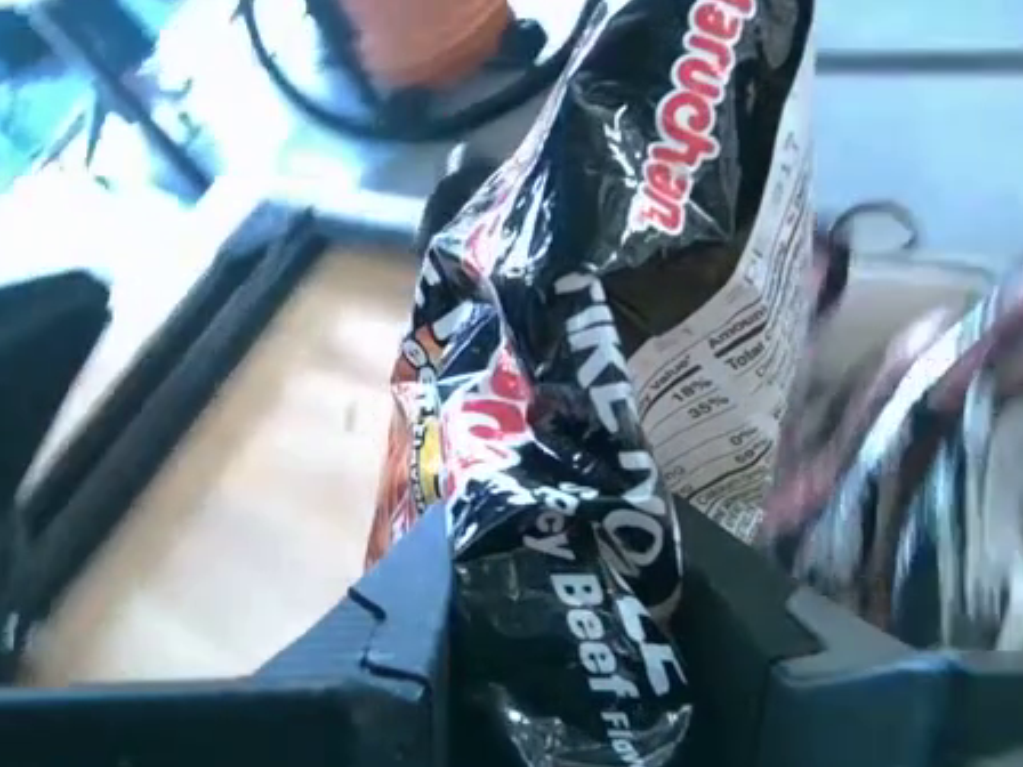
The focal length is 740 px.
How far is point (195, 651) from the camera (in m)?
0.376
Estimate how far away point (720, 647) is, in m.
0.069
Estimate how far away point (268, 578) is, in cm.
38.3
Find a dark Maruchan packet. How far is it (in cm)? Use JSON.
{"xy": [615, 293], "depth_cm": 8.8}
